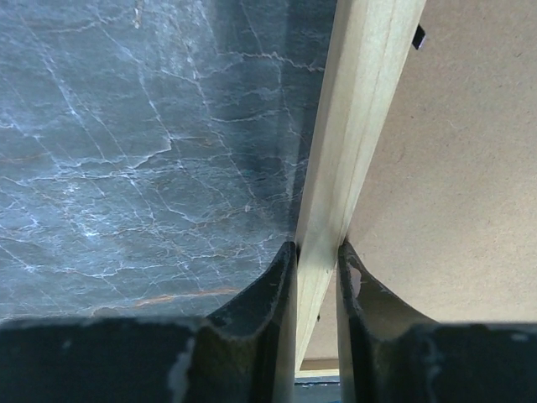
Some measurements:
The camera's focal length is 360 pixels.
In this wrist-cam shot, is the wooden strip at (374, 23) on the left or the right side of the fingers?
right

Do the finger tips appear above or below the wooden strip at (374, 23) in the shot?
below

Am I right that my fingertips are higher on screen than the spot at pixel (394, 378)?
yes

